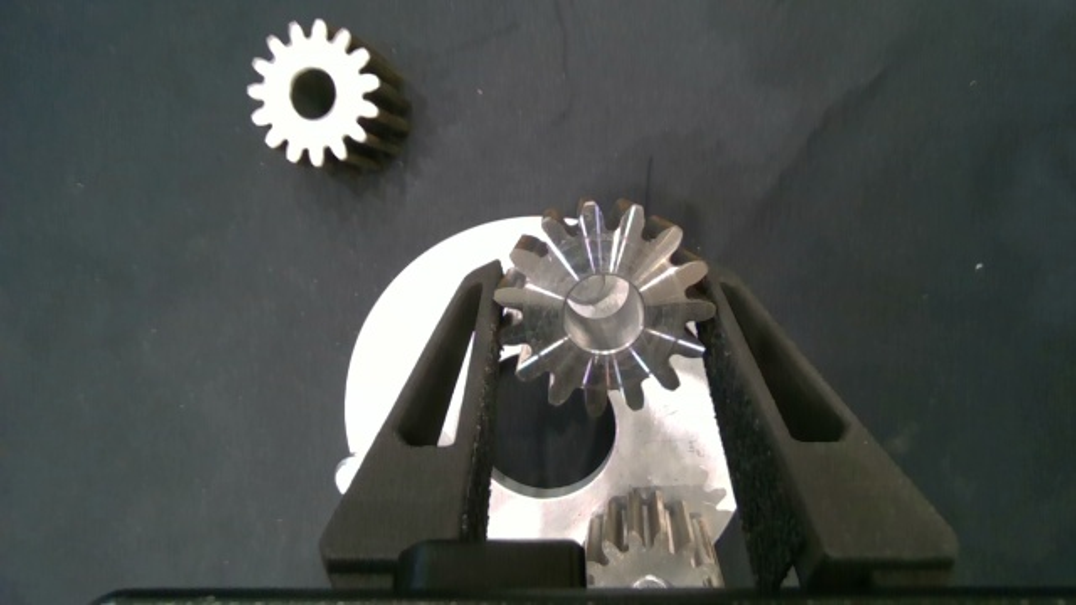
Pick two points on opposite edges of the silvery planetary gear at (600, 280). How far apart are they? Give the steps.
Physical size ~ 3.7 cm
Edges: (586, 200), (619, 389)
Size in pixels = sqrt((619 - 586)**2 + (389 - 200)**2) = 192 px
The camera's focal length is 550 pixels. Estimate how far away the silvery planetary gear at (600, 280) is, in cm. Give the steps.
Depth = focal length * physical size / size in pixels = 550 * 3.7 / 192 = 10.6 cm
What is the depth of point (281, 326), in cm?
19.9
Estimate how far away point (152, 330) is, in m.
0.207
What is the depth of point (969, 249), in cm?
16.4
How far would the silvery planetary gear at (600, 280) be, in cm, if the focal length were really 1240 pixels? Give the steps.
Depth = focal length * physical size / size in pixels = 1240 * 3.7 / 192 = 23.9 cm
